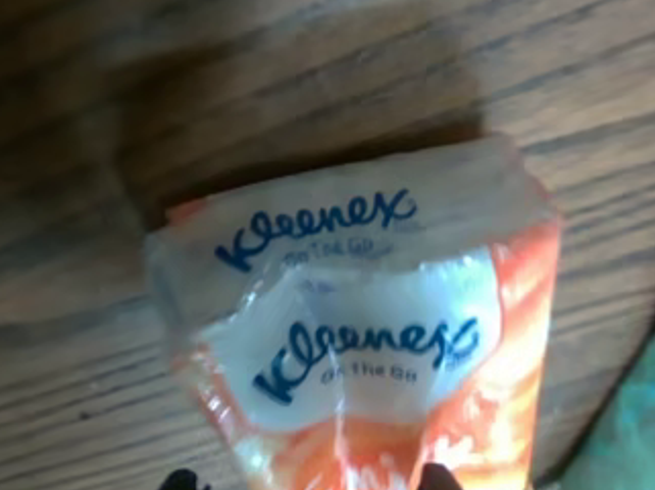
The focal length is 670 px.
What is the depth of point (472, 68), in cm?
9.4
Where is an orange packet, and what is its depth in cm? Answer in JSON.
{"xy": [351, 278], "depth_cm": 8.3}
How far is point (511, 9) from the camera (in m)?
0.09
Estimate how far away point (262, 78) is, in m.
0.09
